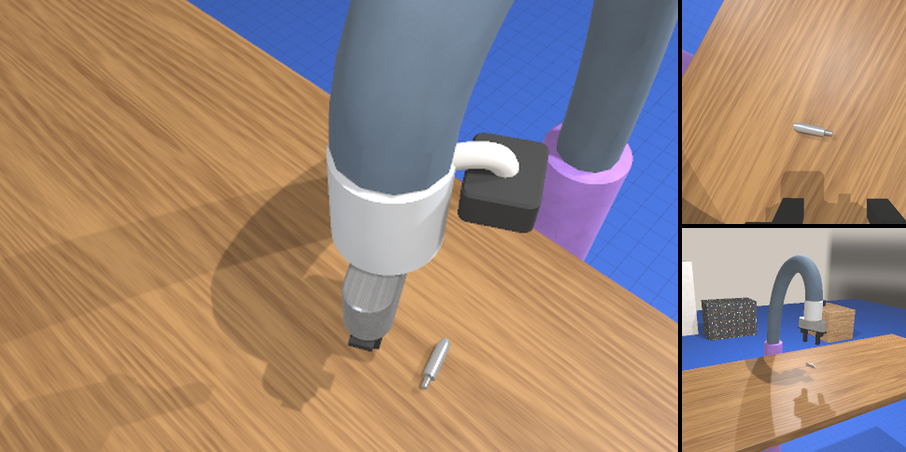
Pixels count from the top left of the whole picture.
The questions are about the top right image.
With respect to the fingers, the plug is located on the left.
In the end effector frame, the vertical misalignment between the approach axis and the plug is 1.7 inches up.
